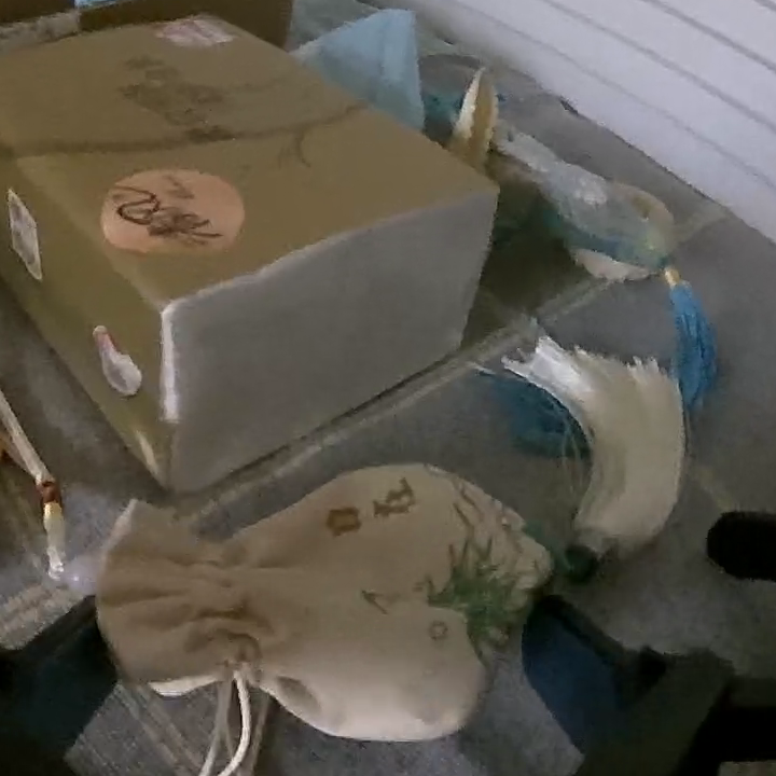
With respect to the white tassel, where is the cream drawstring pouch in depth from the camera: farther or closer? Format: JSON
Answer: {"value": "closer"}
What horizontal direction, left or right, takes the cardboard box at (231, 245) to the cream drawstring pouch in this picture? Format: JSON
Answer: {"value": "right"}
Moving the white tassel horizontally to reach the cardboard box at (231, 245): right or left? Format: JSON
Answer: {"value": "left"}
